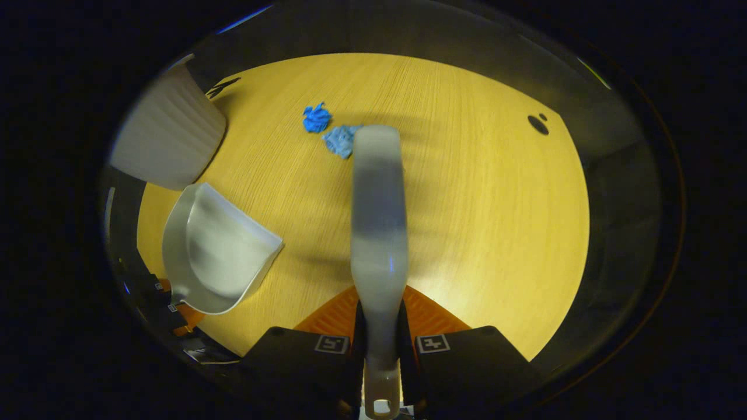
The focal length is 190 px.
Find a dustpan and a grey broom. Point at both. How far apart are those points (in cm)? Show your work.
Dustpan: pixel (219, 251), depth ≈ 17.8 cm
Grey broom: pixel (378, 204), depth ≈ 10.5 cm
Gap in the image plane ≈ 21.8 cm
Depth gap = 17.8 - 10.5 = 7.3 cm
Distance = sqrt(gap in the image plane^2 + depth gap^2) = sqrt(21.8^2 + 7.3^2) = 23.0 cm
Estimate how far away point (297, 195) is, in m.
0.189
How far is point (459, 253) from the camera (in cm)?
17.4
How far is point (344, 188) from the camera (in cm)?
19.0
